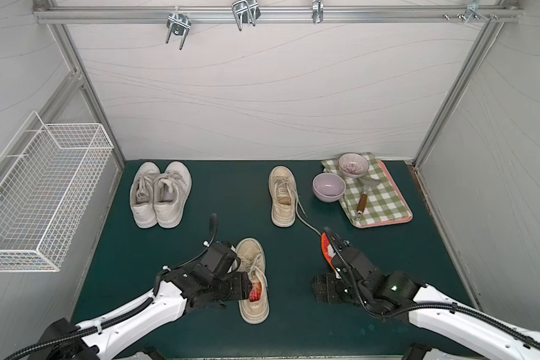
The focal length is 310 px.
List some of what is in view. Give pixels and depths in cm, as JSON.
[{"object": "white sneaker", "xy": [172, 188], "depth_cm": 103.7}, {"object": "beige sneaker with red insole", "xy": [282, 180], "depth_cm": 107.9}, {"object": "green white checkered cloth", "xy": [377, 205], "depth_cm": 110.2}, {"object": "white sneaker", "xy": [142, 196], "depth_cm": 104.0}, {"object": "lilac ceramic bowl", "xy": [328, 187], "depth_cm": 112.5}, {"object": "wooden handled metal spatula", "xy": [368, 184], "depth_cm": 113.6}]
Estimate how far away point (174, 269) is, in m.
0.649
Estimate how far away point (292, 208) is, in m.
1.026
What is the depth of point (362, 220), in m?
1.051
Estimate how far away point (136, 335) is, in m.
0.497
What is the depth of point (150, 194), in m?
1.033
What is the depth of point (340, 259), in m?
0.607
